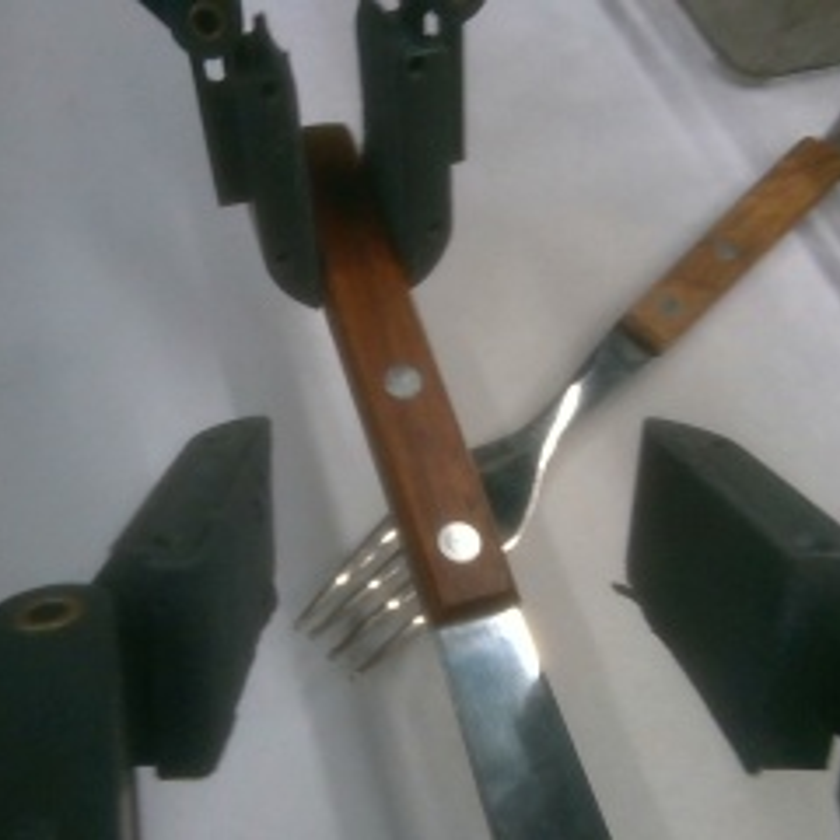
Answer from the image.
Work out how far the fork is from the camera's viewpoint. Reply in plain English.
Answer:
From where the picture was taken, the fork is about 6.2 inches away.
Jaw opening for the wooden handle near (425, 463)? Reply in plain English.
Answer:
From the image, the width of the wooden handle near (425, 463) is estimated at 0.5 inches.
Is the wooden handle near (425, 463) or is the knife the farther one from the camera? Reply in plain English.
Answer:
In terms of distance to the camera, between the wooden handle near (425, 463) and the knife the larger belongs to the wooden handle.
